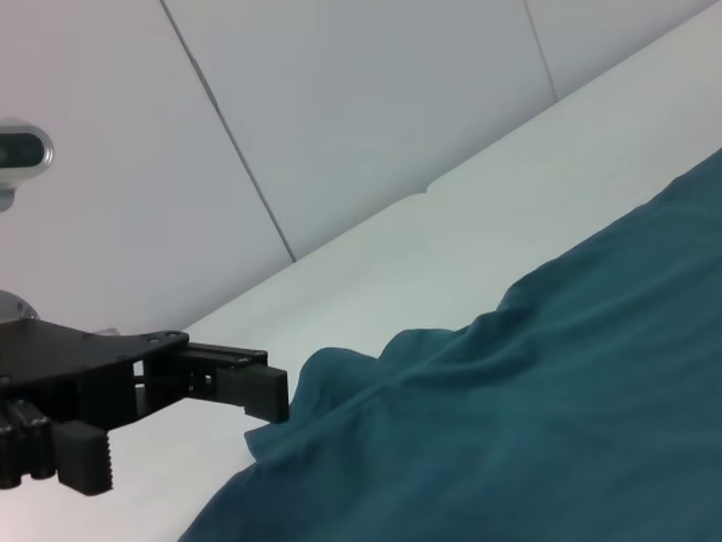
What's the camera's distance to the point at (301, 150)? 34.4 inches.
What's the camera depth reading for the point at (141, 215)? It's about 32.4 inches away.
The point at (516, 124) and the point at (24, 506): which of them is farther from the lens? The point at (516, 124) lies farther out.
